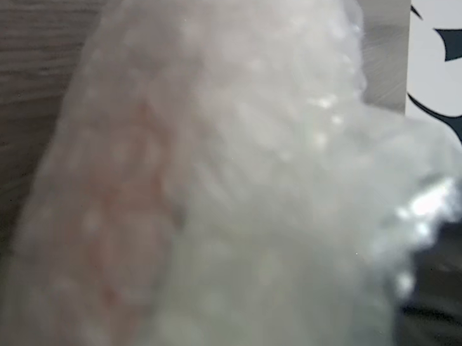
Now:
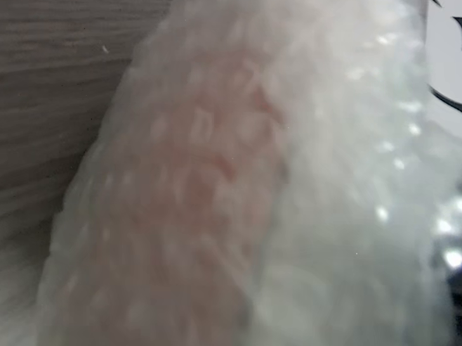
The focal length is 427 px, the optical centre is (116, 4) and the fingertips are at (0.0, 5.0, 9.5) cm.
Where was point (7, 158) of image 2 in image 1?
out of view
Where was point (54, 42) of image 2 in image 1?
[29, 73]
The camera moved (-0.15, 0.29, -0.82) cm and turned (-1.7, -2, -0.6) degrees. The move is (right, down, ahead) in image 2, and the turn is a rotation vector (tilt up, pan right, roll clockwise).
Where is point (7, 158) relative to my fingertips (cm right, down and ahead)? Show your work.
Same point in image 1: out of view, so can't triangulate
Estimated depth ≈ 11.0 cm
Right of the camera ≈ -2.8 cm
Down from the camera ≈ 3.7 cm
From the fingertips = (right, down, depth) - fingertips = (-2.8, 3.7, 11.0) - (0.0, 5.0, 9.5) = (-2.8, -1.3, 1.5) cm
If I closed now, would that point be between the fingertips? no
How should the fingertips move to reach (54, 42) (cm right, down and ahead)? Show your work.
Same point in image 1: (29, 73)
Lens distortion: small, but non-square pixels can throw off triangulation
Estimated depth ≈ 11.7 cm
Right of the camera = (x - centre x) × depth / focal length = (54 - 116) × 11.7 / 427 = -1.7 cm
Down from the camera = (y - centre y) × depth / focal length = (42 - 4) × 11.7 / 427 = 1.0 cm
From the fingertips = (right, down, depth) - fingertips = (-1.7, 1.0, 11.7) - (0.0, 5.0, 9.5) = (-1.7, -4.0, 2.2) cm
If I closed now, would that point be between the fingertips? no
